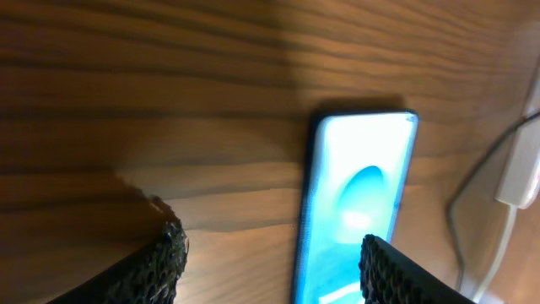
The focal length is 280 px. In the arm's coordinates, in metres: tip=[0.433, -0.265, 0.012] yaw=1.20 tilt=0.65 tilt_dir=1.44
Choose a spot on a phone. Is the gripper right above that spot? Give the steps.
Phone: pixel (360, 142)
Going straight down, the gripper lands at: (239, 223)
Error right in the picture ~ 0.058 m
Error up in the picture ~ 0.027 m
Picture right, in the arm's axes = (cos(yaw), sin(yaw)) = (cos(1.20), sin(1.20)) = (0.362, 0.932)
Picture up, in the arm's axes = (-sin(yaw), cos(yaw)) = (-0.932, 0.362)
Move = error right * picture right + error up * picture up = 0.058 * (0.362, 0.932) + 0.027 * (-0.932, 0.362) = (-0.004, 0.064) m
Target = tip + move = (0.433, -0.265) + (-0.004, 0.064) = (0.429, -0.201) m
Distance to move = sqrt((-0.004)**2 + 0.064**2) = 0.064 m
Lined up (within 0.02 m)? 0.064 >= 0.02, so no
